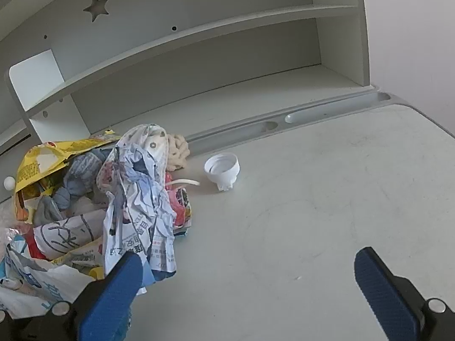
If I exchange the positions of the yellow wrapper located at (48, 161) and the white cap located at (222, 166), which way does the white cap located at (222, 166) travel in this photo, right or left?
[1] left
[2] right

[1]

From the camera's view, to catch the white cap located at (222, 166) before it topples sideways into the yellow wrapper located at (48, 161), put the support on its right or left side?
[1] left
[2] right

[1]

